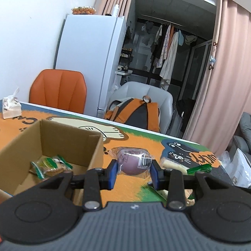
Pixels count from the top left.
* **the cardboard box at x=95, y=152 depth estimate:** 225 millimeters.
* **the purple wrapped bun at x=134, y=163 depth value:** 141 millimeters.
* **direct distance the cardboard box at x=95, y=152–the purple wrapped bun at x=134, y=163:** 102 millimeters.
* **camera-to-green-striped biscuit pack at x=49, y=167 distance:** 255 millimeters.
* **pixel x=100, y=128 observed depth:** 562 millimeters.
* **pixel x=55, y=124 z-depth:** 290 millimeters.
